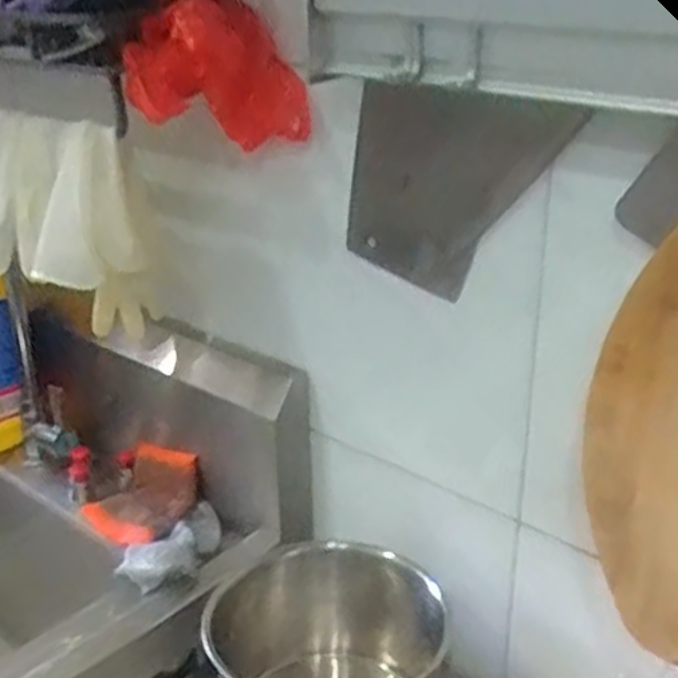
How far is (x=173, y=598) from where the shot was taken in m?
0.716

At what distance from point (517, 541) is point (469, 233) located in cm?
23.7

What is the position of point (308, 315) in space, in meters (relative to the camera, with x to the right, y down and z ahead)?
(-0.026, -0.020, 0.799)

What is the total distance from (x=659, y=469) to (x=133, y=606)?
435 millimetres

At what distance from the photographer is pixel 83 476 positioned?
88.6 cm

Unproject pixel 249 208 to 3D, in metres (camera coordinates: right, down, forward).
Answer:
(-0.070, -0.103, 0.727)

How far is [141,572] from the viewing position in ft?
2.413

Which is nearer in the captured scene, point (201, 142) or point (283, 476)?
point (201, 142)

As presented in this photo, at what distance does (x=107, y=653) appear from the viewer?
2.197 feet

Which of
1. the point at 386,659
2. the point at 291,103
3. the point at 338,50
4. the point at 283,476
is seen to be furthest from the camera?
the point at 283,476

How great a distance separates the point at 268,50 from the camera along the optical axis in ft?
2.078

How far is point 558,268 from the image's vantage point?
0.578m

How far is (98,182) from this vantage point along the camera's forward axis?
663 mm

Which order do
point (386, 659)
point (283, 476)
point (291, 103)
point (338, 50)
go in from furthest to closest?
point (283, 476)
point (386, 659)
point (291, 103)
point (338, 50)

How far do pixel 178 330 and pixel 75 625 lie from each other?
25.8 centimetres

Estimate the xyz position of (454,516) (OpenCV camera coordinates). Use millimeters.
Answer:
(90, 137, 708)

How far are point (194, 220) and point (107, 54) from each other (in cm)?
17.7

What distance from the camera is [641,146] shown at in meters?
0.503

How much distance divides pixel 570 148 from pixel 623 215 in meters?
0.049

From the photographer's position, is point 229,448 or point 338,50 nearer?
point 338,50

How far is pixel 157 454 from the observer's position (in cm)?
86.9

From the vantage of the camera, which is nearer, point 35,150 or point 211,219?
point 35,150

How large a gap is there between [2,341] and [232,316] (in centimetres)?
25.8
